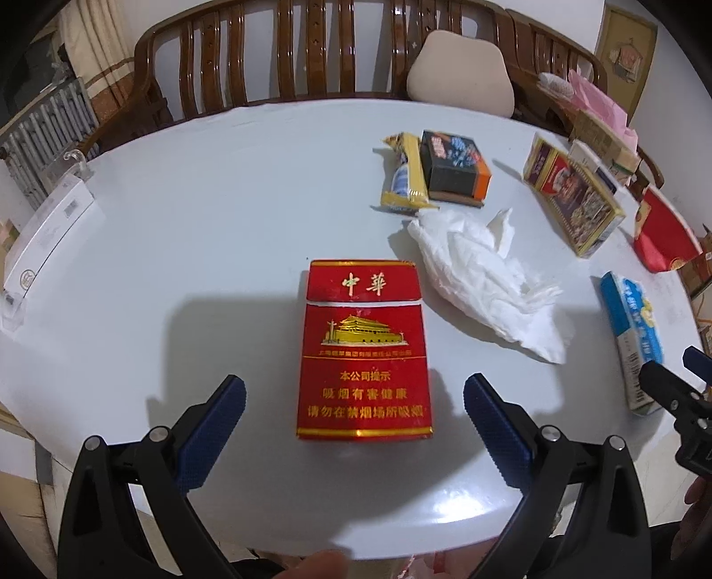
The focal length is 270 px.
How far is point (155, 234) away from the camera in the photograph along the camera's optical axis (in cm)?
18.5

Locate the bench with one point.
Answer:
(212, 63)

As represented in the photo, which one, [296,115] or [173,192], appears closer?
[173,192]

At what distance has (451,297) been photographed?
0.14 metres

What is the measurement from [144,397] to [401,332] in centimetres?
15.5

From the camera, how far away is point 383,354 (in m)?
0.12

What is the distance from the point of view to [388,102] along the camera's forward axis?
314 millimetres

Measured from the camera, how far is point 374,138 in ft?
0.82

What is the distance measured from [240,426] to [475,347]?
13.2 cm

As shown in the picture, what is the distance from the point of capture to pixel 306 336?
119 mm

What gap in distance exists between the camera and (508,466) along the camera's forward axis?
0.06 meters

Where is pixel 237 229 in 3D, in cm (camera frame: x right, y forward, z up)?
(-8.5, 18.4, 5.2)

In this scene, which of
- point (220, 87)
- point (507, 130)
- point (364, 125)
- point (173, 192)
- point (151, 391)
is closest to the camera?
point (151, 391)

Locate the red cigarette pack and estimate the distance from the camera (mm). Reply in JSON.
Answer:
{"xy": [364, 352], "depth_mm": 116}

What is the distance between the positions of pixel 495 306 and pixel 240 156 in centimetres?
26.5

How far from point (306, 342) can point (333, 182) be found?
146mm

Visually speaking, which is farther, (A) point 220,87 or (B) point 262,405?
(A) point 220,87

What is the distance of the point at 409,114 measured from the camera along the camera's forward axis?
29.1cm

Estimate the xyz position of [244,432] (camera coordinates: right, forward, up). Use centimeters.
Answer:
(-5.5, 11.8, -6.7)
